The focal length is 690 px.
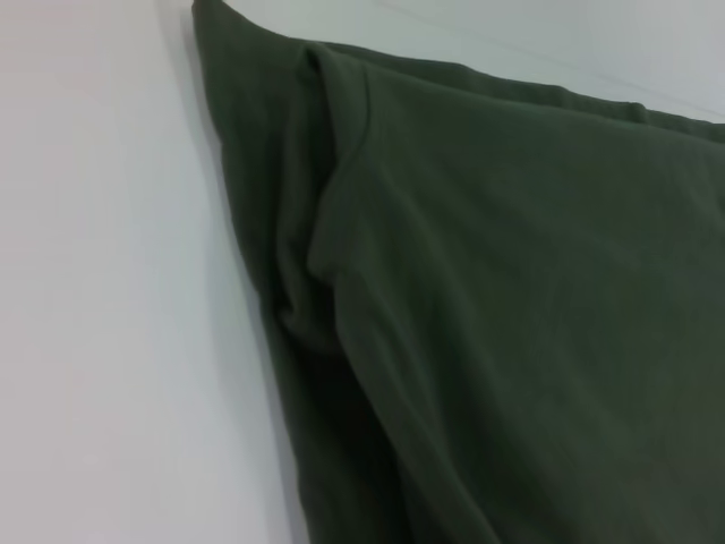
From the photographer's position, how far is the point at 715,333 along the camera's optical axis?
330 millimetres

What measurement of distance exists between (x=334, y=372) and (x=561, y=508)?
88 millimetres

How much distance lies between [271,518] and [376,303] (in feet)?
0.25

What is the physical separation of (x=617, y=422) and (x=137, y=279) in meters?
0.18

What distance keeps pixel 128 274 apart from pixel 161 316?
1.6 cm

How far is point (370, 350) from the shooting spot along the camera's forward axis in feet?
0.72

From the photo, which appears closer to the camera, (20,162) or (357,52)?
(20,162)

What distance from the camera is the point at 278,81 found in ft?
0.88

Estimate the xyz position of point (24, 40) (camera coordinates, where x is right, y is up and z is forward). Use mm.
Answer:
(-108, 77, 228)

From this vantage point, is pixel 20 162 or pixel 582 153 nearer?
pixel 20 162

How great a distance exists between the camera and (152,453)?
18.2cm

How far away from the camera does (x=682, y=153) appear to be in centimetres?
40.9

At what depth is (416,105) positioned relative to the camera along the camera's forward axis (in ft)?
1.00

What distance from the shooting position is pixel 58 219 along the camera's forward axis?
0.664 feet

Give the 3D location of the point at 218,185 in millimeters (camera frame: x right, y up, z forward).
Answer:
(-47, 31, 237)

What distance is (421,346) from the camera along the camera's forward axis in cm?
23.6

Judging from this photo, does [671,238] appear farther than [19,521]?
Yes

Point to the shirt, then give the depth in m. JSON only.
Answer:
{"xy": [510, 319], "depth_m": 0.266}
